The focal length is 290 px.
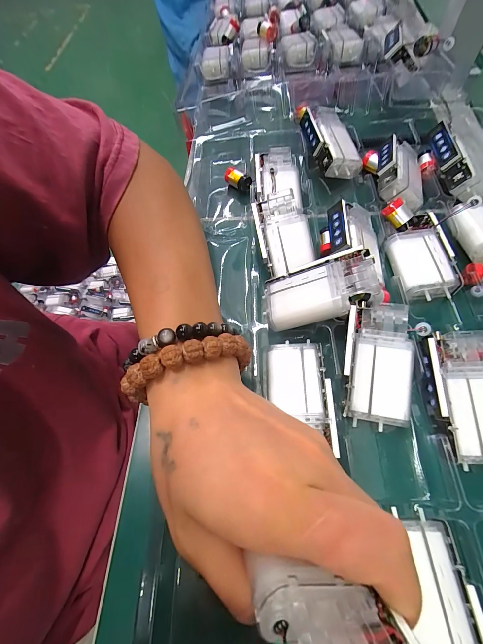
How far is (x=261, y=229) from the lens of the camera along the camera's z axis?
239 millimetres

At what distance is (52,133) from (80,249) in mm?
75

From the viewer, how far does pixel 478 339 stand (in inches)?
7.38

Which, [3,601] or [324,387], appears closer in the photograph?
[324,387]

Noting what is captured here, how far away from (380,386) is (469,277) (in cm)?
12.6

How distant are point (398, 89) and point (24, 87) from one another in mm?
335

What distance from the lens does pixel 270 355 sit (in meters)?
0.21

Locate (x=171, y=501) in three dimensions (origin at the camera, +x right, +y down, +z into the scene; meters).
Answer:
(-0.029, 0.075, 0.120)

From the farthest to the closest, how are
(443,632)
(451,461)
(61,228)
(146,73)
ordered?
(146,73) → (61,228) → (451,461) → (443,632)

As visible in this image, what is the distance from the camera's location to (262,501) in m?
0.10

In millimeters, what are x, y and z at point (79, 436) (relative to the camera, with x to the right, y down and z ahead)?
(-157, 111, 279)

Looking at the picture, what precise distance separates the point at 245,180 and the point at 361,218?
0.13 meters

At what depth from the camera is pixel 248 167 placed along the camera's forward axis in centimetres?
30.0

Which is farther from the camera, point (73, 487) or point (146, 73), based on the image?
point (73, 487)

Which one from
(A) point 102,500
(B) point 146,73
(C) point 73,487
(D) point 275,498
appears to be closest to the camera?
(D) point 275,498

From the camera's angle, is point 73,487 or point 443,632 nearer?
point 443,632

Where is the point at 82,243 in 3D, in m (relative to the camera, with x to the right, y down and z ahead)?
(-0.120, -0.059, 0.217)

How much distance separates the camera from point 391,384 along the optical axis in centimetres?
18.7

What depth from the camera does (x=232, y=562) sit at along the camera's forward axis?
0.366 ft

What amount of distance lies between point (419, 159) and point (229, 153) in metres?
0.20

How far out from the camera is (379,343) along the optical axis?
19.1 centimetres

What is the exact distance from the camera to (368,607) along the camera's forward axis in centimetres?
9.1

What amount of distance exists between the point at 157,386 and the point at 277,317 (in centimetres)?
9.8
